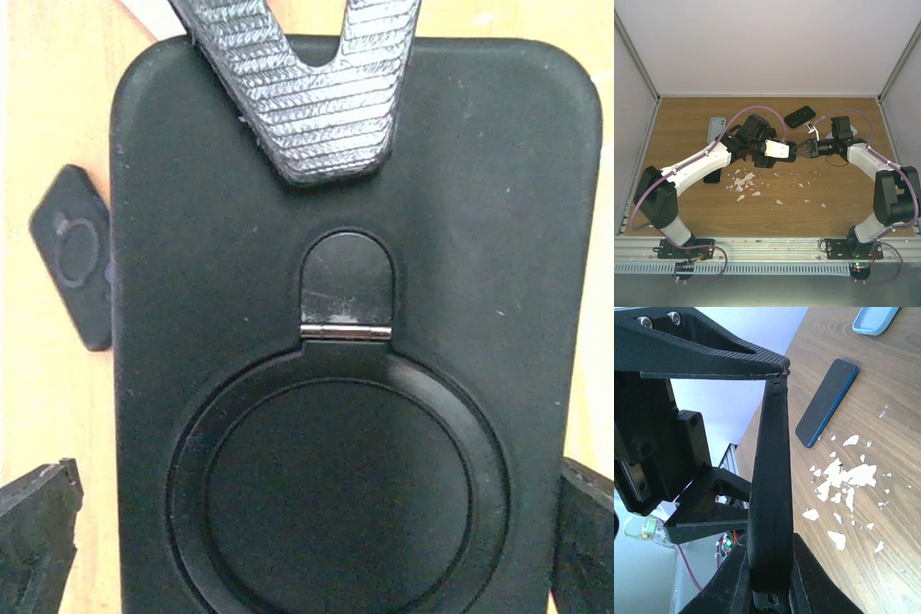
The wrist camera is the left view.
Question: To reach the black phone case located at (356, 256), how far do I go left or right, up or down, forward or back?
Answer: right 0.8 cm, up 4.6 cm, forward 0.3 cm

